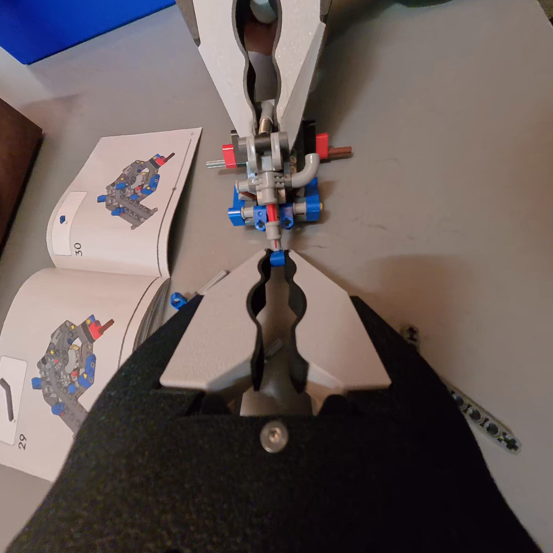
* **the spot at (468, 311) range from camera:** 12.7 centimetres
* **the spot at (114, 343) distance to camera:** 14.3 centimetres
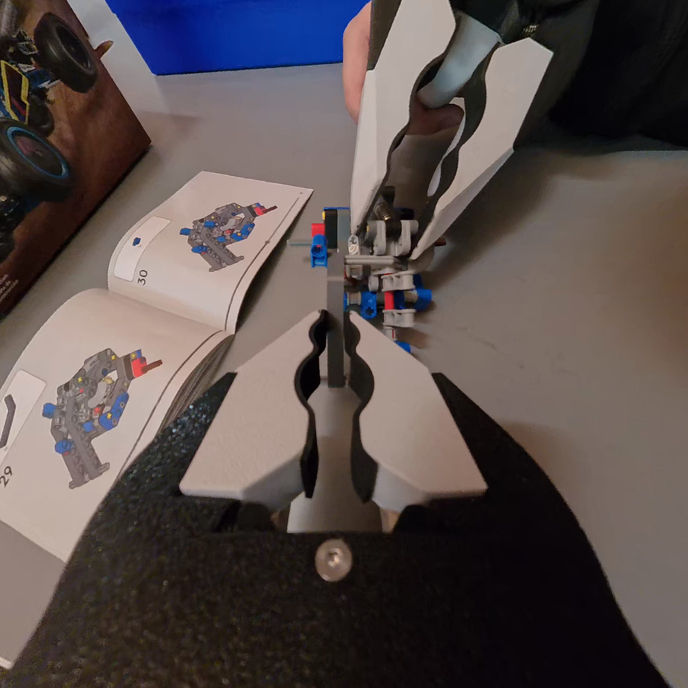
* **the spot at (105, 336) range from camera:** 17.6 centimetres
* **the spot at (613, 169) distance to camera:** 22.5 centimetres
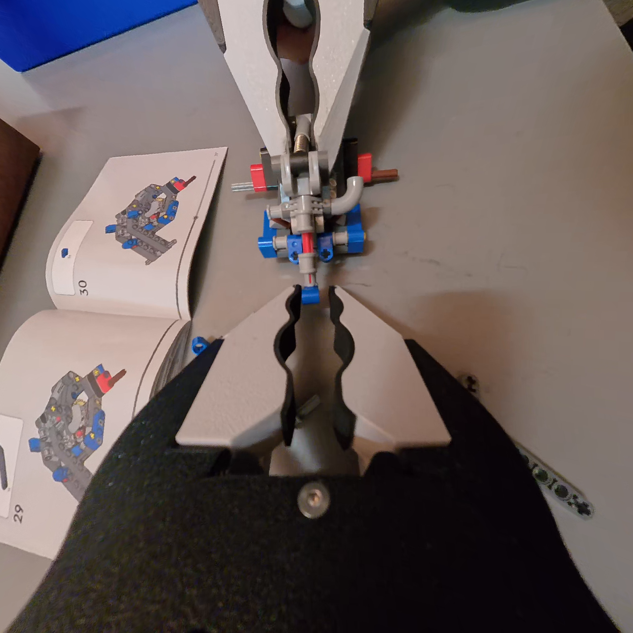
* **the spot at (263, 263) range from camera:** 16.7 centimetres
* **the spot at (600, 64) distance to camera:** 16.1 centimetres
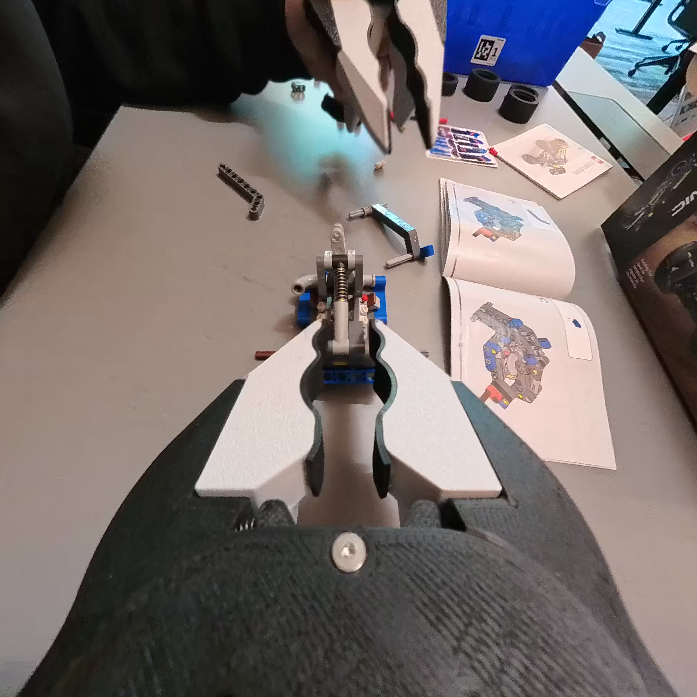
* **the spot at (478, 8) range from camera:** 38.3 centimetres
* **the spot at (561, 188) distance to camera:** 32.6 centimetres
